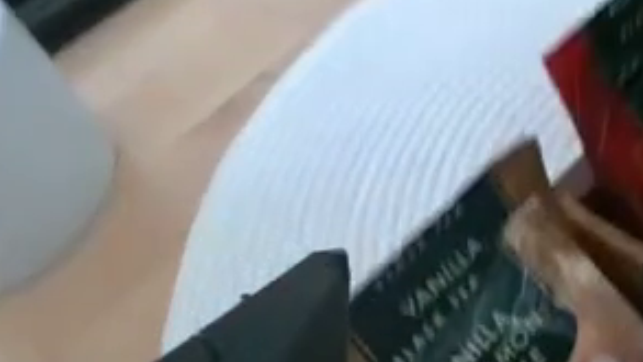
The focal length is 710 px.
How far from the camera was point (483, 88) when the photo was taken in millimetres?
257

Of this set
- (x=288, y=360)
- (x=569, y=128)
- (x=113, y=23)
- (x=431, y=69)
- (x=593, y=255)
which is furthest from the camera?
(x=113, y=23)

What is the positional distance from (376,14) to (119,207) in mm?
131

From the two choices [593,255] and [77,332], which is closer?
[593,255]

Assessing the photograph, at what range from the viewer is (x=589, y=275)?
138mm

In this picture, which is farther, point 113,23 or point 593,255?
point 113,23

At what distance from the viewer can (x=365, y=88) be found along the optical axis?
27.8 centimetres

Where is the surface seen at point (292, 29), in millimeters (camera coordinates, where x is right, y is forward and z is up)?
(-12, 324, 69)

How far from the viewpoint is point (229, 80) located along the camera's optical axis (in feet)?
1.03

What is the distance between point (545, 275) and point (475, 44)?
15.3 cm

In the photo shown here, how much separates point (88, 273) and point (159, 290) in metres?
0.03

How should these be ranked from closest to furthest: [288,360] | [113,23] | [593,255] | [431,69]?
[288,360] < [593,255] < [431,69] < [113,23]

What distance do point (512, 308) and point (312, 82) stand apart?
17.0cm

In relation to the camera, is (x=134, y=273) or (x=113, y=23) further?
(x=113, y=23)

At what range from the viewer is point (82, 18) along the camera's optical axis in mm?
375

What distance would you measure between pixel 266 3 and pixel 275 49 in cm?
3.7

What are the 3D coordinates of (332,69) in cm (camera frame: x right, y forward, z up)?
(0.5, 29.2, 4.6)

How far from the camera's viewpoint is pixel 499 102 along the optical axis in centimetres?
25.0

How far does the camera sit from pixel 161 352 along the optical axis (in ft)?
0.77

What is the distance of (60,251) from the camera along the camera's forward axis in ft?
0.92

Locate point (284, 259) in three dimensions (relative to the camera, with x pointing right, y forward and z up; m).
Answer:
(-0.011, 0.240, -0.026)

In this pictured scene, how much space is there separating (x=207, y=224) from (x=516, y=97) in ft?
0.39

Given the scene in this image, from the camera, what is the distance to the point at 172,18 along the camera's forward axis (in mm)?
362
